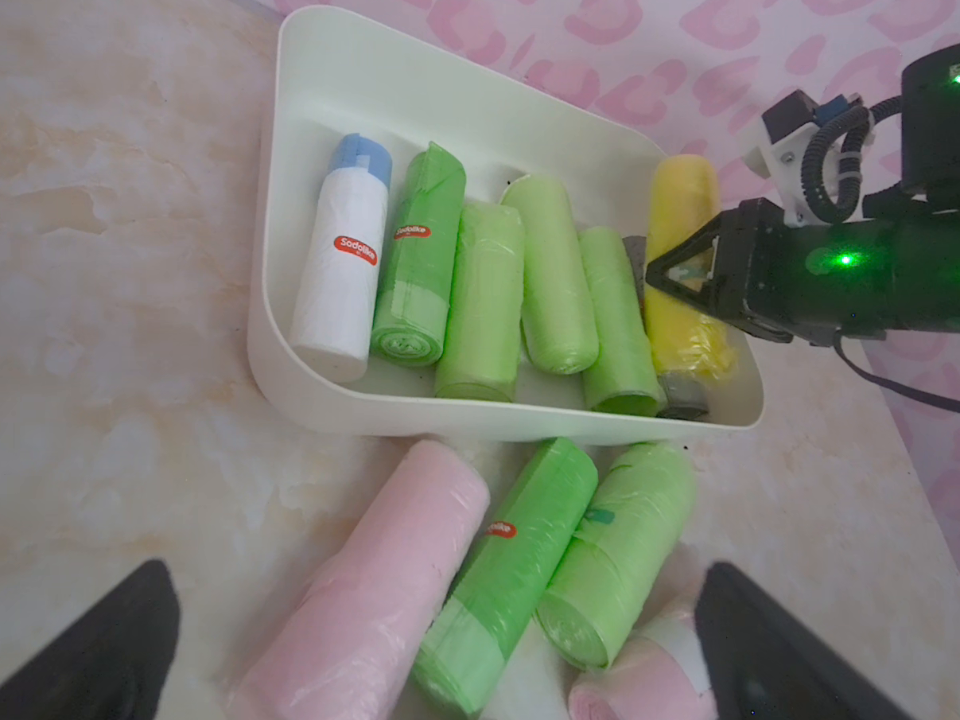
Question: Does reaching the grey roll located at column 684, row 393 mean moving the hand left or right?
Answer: Right.

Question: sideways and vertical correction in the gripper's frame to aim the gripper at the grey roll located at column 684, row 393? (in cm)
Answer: It's 18.0 cm right and 15.1 cm down.

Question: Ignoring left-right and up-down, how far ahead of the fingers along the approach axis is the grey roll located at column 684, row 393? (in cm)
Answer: 25.0 cm along the approach axis.

